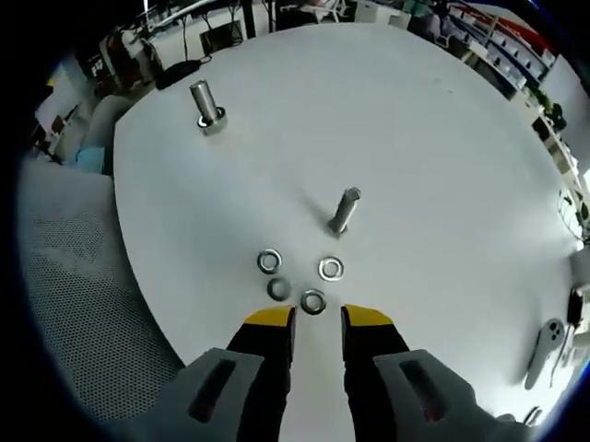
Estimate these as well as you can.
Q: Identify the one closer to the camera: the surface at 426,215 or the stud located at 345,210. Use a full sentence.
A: Comparing the surface at 426,215 and the stud located at 345,210, the smaller distance from the camera belongs to the stud located at 345,210.
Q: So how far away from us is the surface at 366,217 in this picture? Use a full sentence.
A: As far as I can tell, the surface at 366,217 is 6.2 inches from the camera.
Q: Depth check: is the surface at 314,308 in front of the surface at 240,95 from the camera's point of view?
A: Yes.
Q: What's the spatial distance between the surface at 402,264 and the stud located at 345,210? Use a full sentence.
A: The 3D distance between the surface at 402,264 and the stud located at 345,210 comes to 3.0 inches.
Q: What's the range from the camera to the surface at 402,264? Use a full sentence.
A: The surface at 402,264 has a depth from the camera of 5.7 inches.
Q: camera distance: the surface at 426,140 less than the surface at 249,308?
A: No.
